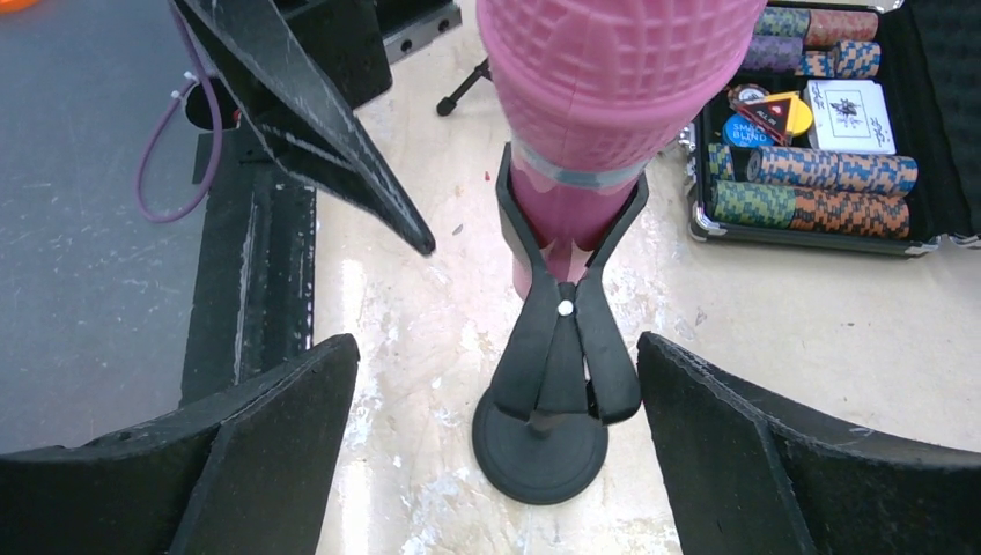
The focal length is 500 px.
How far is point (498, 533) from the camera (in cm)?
38.3
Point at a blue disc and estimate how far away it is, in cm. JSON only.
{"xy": [744, 135], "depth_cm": 49.9}
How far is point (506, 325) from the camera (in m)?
0.450
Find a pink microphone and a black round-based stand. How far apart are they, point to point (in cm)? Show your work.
Pink microphone: pixel (611, 68), depth ≈ 7.8 cm
Black round-based stand: pixel (539, 463), depth ≈ 38.9 cm
Difference across the image ≈ 17.3 cm
Depth difference = 38.9 - 7.8 = 31.1 cm
Total distance = √(difference across the image² + depth difference²) = √(17.3² + 31.1²) = 35.6 cm
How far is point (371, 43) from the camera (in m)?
0.194
